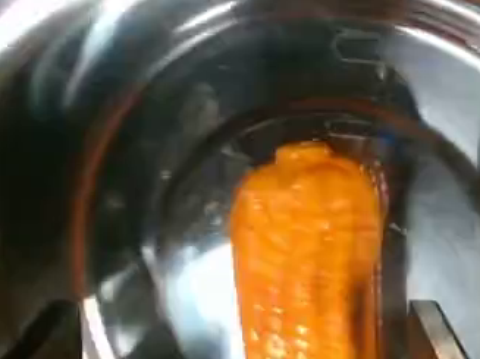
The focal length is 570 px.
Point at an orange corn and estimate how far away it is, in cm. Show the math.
Location: (304, 211)
Edge pixels: (240, 300), (375, 300)
Size in pixels = 375 - 240 = 135 px
Actual size ≈ 4.3 cm
Distance = focal length * actual size / size in pixels = 570 * 4.3 / 135 = 18.2 cm
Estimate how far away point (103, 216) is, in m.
0.221
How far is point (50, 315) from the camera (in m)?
0.128
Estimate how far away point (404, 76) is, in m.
0.196
